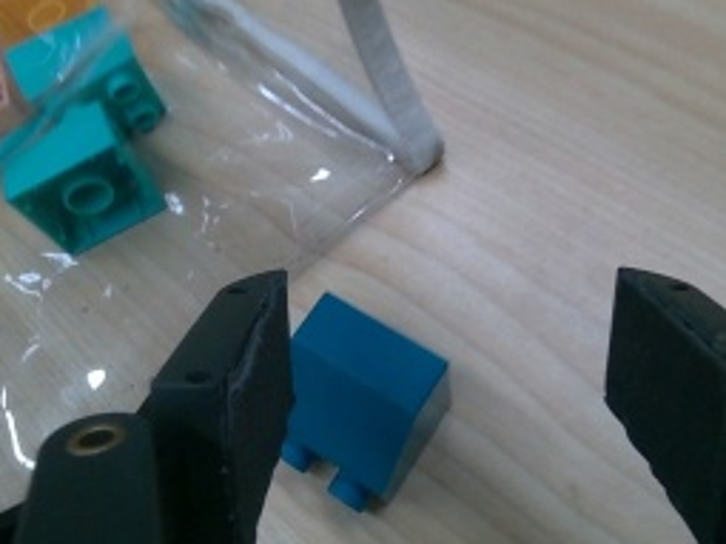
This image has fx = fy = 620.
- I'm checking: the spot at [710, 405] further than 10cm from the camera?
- No
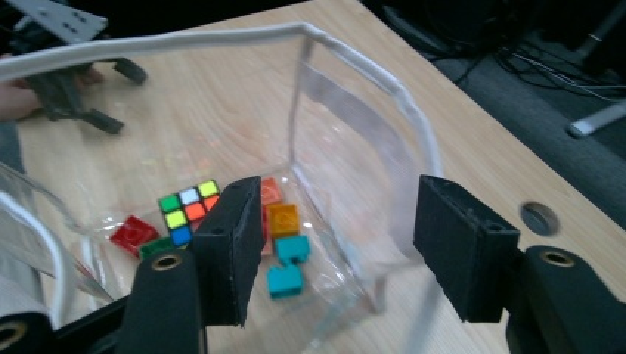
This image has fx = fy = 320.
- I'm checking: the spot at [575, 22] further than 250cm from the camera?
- No
